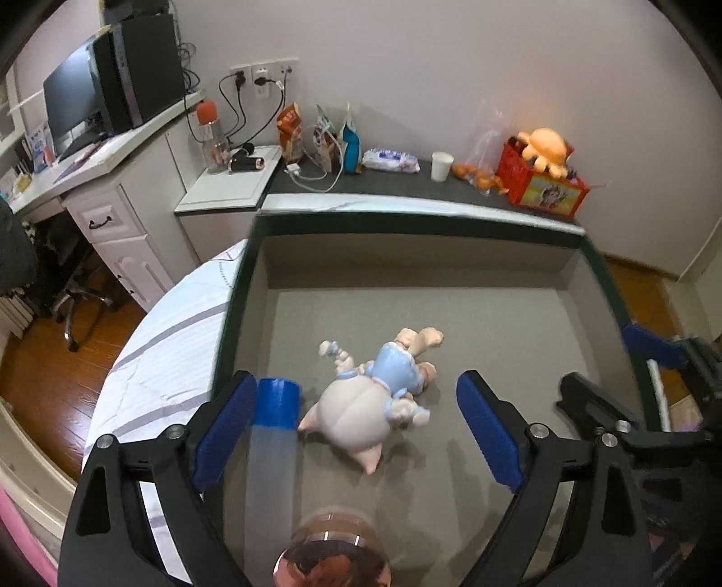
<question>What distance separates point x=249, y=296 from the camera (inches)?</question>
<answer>~6.3 in</answer>
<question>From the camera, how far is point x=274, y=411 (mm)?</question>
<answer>~132 mm</answer>
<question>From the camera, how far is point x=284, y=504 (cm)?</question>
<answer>~11.2 cm</answer>
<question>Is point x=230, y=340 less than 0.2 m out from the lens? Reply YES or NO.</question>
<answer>YES</answer>
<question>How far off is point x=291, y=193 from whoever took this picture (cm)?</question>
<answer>~80.2 cm</answer>
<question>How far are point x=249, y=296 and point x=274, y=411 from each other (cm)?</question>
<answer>~6.9 cm</answer>
